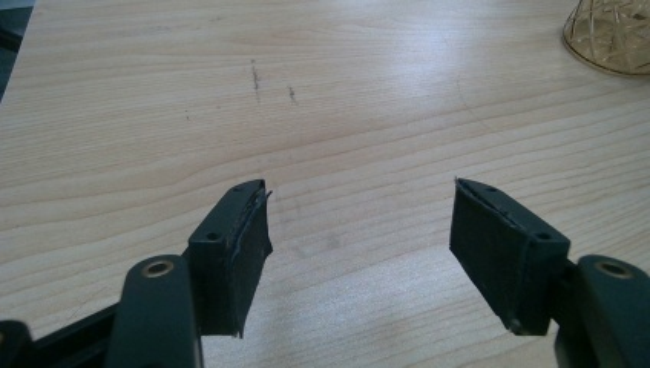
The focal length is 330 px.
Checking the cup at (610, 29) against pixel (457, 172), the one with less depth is pixel (457, 172).
